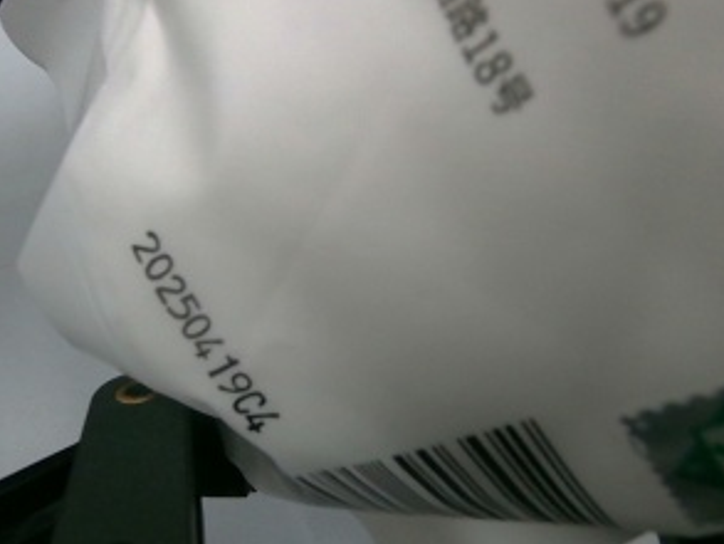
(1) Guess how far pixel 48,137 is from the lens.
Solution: 0.221 meters
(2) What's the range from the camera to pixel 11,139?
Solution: 0.224 meters
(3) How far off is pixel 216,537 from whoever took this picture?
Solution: 0.118 meters
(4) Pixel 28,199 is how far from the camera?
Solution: 0.200 meters
